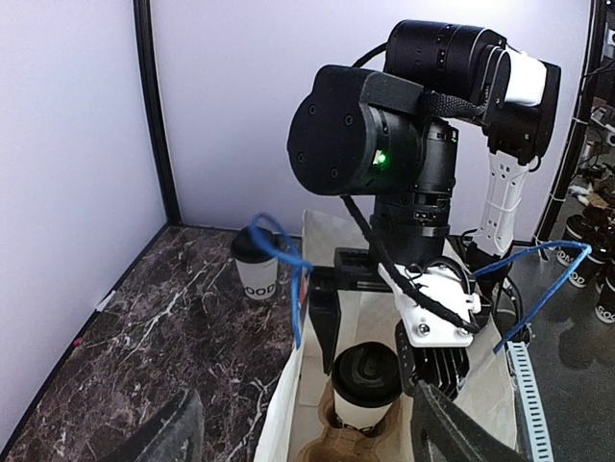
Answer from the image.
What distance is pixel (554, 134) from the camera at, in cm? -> Around 59.0 cm.
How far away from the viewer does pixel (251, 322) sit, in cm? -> Approximately 57.2 cm.
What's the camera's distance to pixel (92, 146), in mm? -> It's 557 mm away.
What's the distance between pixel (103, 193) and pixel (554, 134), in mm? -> 1026 mm
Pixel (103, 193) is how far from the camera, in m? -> Approximately 0.611 m.
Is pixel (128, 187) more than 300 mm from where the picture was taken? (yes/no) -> Yes.
